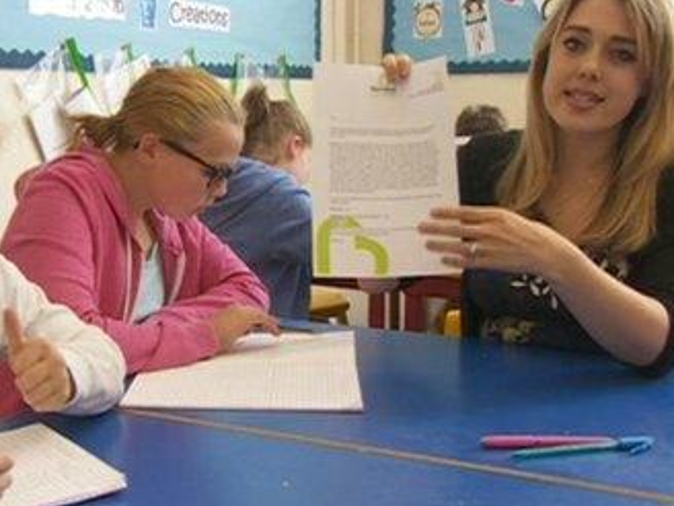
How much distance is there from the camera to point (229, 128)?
180cm

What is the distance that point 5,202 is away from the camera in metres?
2.92

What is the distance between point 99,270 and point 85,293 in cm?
13

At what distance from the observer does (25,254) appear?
62.9 inches

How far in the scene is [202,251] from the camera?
197 cm

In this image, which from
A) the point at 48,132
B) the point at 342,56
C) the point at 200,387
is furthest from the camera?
the point at 342,56

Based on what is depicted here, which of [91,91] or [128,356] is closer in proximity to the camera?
[128,356]

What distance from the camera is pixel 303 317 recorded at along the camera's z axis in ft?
8.95

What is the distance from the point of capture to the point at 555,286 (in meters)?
1.59

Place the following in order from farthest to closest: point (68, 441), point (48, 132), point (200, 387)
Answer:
point (48, 132)
point (200, 387)
point (68, 441)

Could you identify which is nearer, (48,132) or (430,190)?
(430,190)

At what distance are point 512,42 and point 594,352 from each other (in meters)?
3.01

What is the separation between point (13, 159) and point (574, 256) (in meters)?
1.93

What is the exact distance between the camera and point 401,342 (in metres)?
1.76

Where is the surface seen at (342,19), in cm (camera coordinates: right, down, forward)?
(2, -104, 474)

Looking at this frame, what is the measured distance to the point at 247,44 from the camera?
398 cm

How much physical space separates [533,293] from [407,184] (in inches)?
14.5

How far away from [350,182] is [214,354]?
34cm

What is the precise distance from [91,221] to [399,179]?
49cm

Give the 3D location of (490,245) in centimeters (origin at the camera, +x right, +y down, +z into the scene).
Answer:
(21, -1, 152)

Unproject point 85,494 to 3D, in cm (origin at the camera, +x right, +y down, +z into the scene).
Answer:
(-25, 24, 102)

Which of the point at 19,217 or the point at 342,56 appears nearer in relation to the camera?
the point at 19,217

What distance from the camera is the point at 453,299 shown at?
2842mm
